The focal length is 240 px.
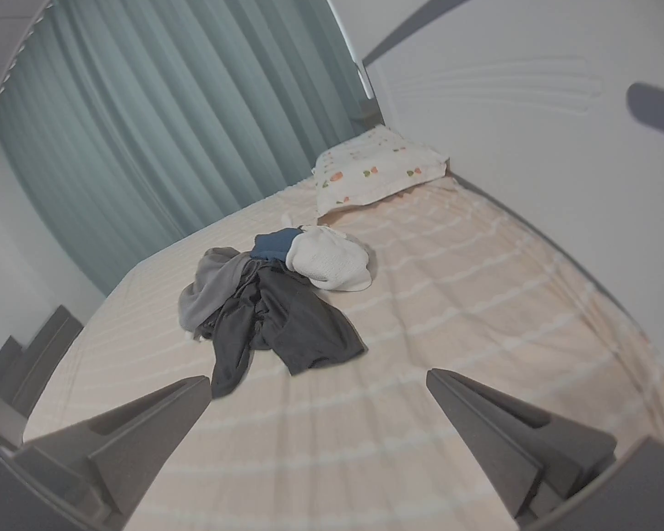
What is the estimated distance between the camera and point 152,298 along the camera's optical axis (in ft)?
2.781

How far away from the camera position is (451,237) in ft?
1.540

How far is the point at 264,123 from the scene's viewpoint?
1.335 metres

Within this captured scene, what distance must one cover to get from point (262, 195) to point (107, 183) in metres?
1.380

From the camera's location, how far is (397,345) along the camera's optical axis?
34.1 centimetres

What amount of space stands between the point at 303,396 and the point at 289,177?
1.497 metres

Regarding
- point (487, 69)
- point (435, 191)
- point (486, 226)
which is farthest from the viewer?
point (435, 191)

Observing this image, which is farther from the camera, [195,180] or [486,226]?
[195,180]

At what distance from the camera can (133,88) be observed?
1.034 meters

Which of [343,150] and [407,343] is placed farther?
[343,150]

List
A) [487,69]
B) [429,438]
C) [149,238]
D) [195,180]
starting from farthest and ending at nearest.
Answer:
1. [149,238]
2. [195,180]
3. [487,69]
4. [429,438]

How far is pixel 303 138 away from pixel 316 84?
358 millimetres

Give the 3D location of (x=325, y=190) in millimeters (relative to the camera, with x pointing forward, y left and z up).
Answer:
(730, 18, 237)

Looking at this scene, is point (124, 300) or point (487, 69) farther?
point (124, 300)

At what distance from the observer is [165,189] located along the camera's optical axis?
1.509m

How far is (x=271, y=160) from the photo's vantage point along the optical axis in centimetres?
148.2

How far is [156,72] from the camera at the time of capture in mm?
1015

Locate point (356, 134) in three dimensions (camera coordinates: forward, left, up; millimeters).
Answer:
(1469, -176, 874)

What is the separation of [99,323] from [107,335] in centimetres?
30.9

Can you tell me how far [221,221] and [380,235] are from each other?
3.584ft

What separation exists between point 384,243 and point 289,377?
351 millimetres

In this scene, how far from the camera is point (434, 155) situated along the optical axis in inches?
25.21

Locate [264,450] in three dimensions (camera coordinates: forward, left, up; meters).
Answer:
(0.278, 0.090, -0.262)
